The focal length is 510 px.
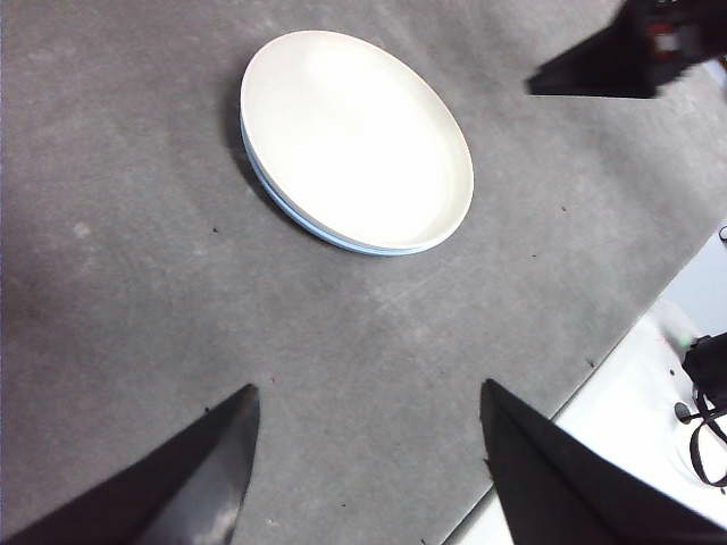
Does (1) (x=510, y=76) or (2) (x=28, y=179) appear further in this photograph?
(1) (x=510, y=76)

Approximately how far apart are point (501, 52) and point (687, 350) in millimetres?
384

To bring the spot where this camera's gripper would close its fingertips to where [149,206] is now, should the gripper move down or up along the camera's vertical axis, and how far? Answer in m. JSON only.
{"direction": "up", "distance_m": 0.074}

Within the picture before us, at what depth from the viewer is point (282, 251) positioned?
374 millimetres

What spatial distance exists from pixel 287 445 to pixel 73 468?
115 mm

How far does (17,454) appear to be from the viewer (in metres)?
0.261

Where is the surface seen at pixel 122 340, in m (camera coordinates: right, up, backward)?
(-0.146, -0.039, -0.304)

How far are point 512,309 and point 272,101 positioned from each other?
10.41 inches

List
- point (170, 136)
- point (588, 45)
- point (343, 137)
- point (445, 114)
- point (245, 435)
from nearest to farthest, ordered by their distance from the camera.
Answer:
point (245, 435) < point (588, 45) < point (170, 136) < point (343, 137) < point (445, 114)

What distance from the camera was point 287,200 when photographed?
0.371m

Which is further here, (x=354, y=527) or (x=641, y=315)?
(x=641, y=315)

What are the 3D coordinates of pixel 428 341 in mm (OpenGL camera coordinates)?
(44, -52, -396)

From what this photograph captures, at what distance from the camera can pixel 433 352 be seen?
0.393 metres

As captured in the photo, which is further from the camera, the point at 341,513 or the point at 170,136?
the point at 170,136

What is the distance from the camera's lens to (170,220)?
346mm

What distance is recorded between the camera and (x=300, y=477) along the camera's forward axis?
315 mm

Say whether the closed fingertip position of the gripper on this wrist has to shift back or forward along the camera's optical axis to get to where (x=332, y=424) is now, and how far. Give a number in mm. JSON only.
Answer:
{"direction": "forward", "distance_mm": 214}

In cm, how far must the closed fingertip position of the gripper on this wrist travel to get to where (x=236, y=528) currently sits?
21.5

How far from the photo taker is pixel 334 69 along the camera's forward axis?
46.5cm

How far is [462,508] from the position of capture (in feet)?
1.153

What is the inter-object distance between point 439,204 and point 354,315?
0.137 meters

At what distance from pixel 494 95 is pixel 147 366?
0.448 meters

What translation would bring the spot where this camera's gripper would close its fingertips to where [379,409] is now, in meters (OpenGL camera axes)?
(0.004, -0.064, -0.232)

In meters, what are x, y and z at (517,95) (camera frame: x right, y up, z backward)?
(0.164, 0.200, -0.583)

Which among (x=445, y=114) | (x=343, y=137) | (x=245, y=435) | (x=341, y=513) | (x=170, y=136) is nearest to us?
(x=245, y=435)

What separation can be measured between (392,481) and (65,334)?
0.217 m

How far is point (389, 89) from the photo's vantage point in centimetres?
48.8
